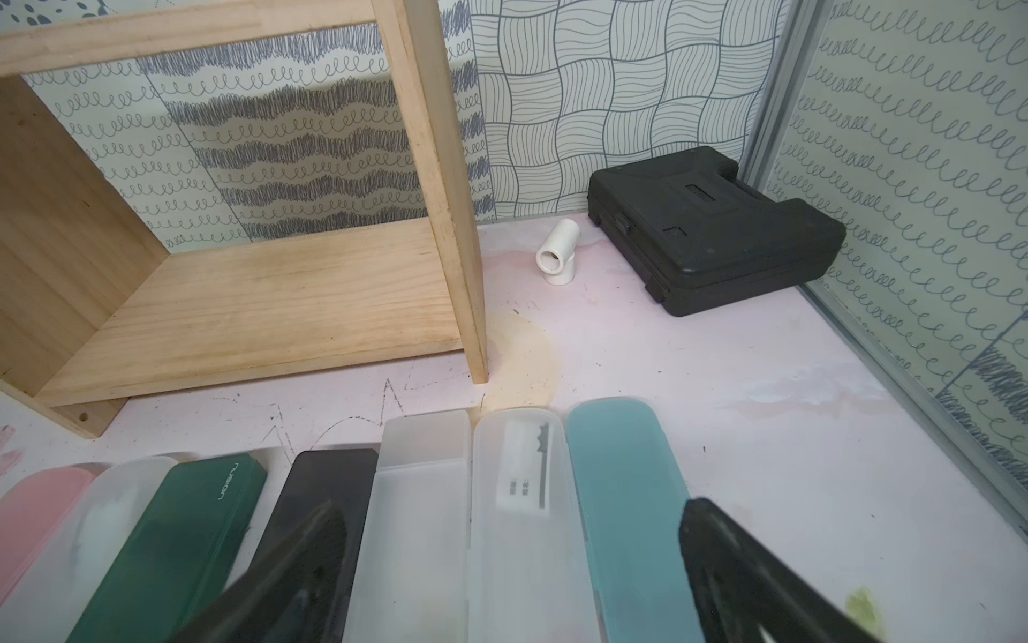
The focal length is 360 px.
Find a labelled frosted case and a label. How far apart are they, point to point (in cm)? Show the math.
Labelled frosted case: at (530, 590), depth ≈ 22.1 cm
Label: at (522, 483), depth ≈ 26.6 cm
Offset across the image ≈ 4.2 cm
Depth offset = 26.6 - 22.1 = 4.5 cm
Straight-line distance = √(offset across the image² + depth offset²) = √(4.2² + 4.5²) = 6.2 cm
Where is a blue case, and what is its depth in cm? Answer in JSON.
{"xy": [629, 483], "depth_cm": 26.1}
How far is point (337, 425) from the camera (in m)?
0.337
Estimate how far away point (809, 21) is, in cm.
43.2
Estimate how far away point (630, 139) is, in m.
0.525
